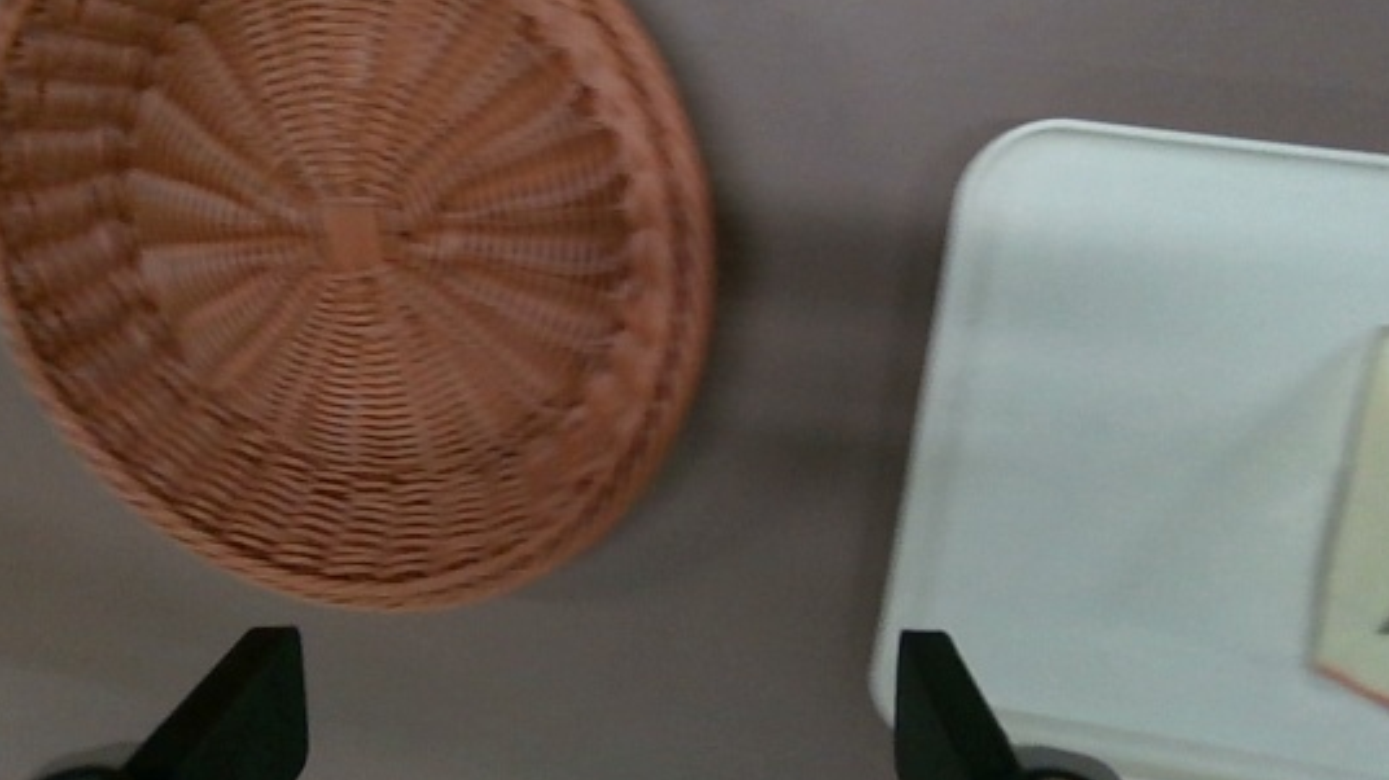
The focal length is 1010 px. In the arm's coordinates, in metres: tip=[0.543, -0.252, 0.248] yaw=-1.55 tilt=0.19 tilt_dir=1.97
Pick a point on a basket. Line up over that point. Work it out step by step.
Basket: pixel (340, 203)
Going straight down, the gripper lands at: (758, 306)
Gap right in the image ~ -0.168 m
Gap up in the image ~ 0.042 m
Image right, in the arm's axes = (cos(yaw), sin(yaw)) = (cos(-1.55), sin(-1.55)) = (0.021, -1.000)
Image up, in the arm's axes = (-sin(yaw), cos(yaw)) = (1.000, 0.021)
Move = gap right * image right + gap up * image up = -0.168 * (0.021, -1.000) + 0.042 * (1.000, 0.021) = (0.038, 0.169) m
Goal = tip + move = (0.543, -0.252) + (0.038, 0.169) = (0.581, -0.083) m
Length of the move = sqrt(0.038**2 + 0.169**2) = 0.173 m
Lined up before moving (within 0.02 m)? 0.173 >= 0.02, so no
